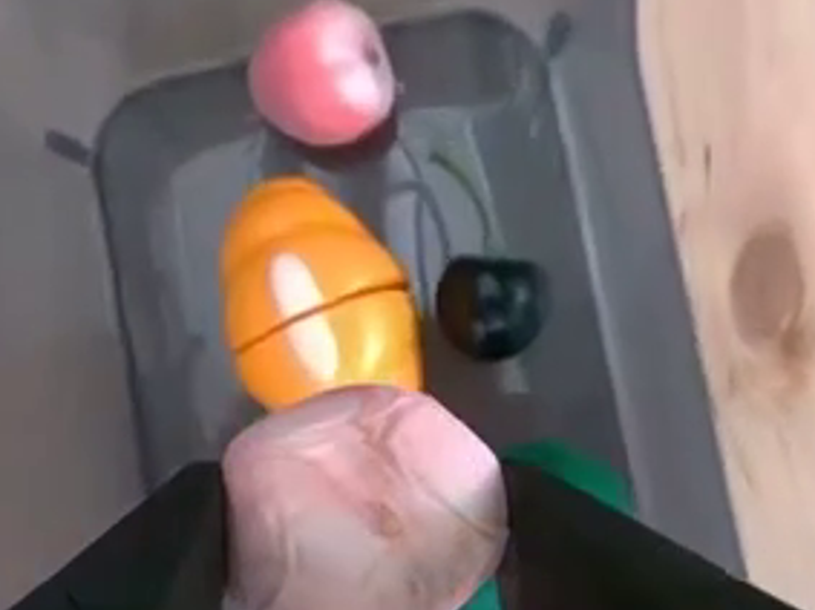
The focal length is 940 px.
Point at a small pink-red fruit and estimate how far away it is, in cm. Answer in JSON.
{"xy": [323, 73], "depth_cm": 20.8}
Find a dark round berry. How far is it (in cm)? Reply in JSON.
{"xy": [493, 306], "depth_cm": 20.8}
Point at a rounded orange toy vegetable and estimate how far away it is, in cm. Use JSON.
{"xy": [309, 312], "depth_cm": 20.4}
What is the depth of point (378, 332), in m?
0.209
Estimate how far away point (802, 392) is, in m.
0.222
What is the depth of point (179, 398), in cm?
24.6
